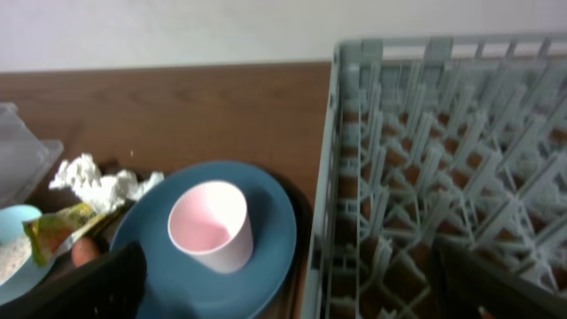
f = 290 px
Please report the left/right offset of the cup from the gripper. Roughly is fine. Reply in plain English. To be in line with the cup, the fingertips should slide 8 centimetres left.
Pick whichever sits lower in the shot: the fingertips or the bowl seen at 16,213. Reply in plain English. The fingertips are lower in the shot.
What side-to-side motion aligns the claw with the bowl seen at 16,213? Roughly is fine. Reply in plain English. The lateral move that lines the hand up with the bowl seen at 16,213 is 34 centimetres left.
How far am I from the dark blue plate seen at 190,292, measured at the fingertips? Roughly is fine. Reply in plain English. Measured from the fingertips, the dark blue plate is 26 centimetres away.
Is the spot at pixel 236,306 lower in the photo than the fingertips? Yes.
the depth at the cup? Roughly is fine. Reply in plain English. The camera sees the cup at a depth of 32 centimetres.
